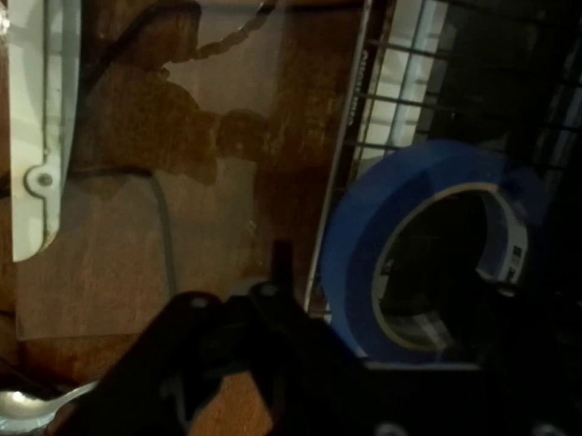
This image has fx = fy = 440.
Work out how far the oven rack at x=348, y=103 is from the camera's viewpoint. Roughly is fine. Answer: Its depth is about 23 cm.
Tell me the distance between the camera and the blue masking tape at x=353, y=242. Roughly is fine. Answer: Around 18 cm.
From the camera's point of view, is the spot at x=28, y=127 or the spot at x=94, y=295 farther away? Answer: The spot at x=94, y=295 is further away.
From the camera, how far is the spot at x=525, y=184? Roughly is fine. Answer: 21 cm, roughly.
Estimate how far from the lens the spot at x=187, y=100 is. Roughly is fine. Answer: Its depth is about 23 cm.
Range to the spot at x=150, y=154? Roughly is fine. Answer: Looks like 23 cm.
What distance separates the spot at x=301, y=146 from the camera? Roughly is fine. Answer: The spot at x=301, y=146 sits about 26 cm away.
